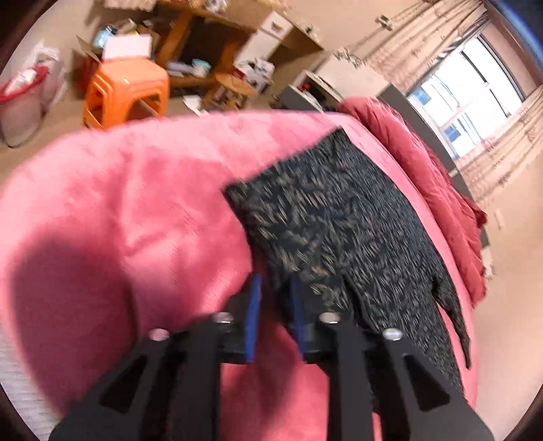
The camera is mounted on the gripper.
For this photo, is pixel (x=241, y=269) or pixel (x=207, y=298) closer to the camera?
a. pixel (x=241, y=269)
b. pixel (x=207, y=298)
b
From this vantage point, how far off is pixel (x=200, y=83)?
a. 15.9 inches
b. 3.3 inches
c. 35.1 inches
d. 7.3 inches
c
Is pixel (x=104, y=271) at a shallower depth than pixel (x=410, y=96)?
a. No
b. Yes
b
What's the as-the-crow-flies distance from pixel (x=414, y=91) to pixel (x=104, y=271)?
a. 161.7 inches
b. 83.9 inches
b
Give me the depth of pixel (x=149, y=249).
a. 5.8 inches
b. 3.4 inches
b
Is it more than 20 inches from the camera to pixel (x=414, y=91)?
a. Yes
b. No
a
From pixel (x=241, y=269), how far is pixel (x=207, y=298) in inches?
1.1 inches
